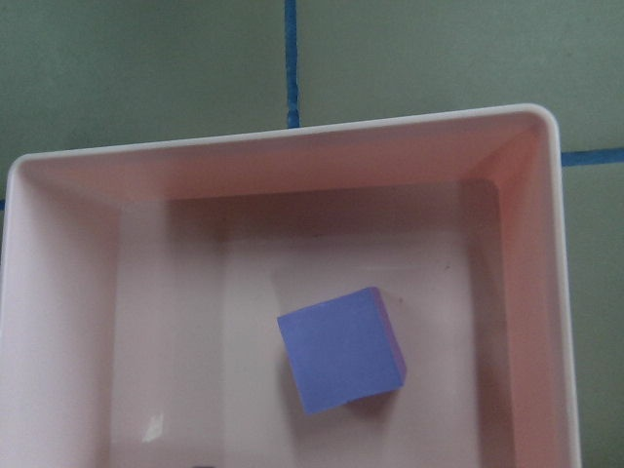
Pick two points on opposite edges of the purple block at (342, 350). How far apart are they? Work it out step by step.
Actual span ≈ 5.8 cm
Edge pixels: (327, 301), (358, 398)
Span in the image = √((358 − 327)² + (398 − 301)²) = 102 px
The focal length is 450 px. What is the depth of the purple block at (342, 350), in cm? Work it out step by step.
Depth = focal length × actual span / span in the image = 450 × 5.8 / 102 = 25.6 cm
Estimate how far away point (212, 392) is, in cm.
34.5
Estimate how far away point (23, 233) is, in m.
0.301
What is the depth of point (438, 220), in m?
0.323
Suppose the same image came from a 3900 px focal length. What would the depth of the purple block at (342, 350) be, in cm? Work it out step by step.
Depth = focal length × actual span / span in the image = 3900 × 5.8 / 102 = 221.8 cm
